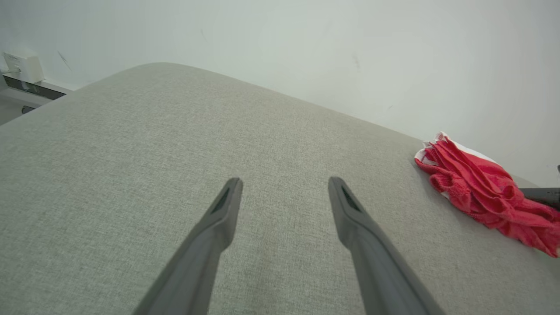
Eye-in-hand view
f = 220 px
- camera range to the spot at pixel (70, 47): 674 mm
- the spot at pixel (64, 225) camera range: 149 mm
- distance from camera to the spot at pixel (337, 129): 358 mm
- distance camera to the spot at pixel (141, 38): 627 mm
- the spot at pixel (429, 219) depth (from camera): 241 mm
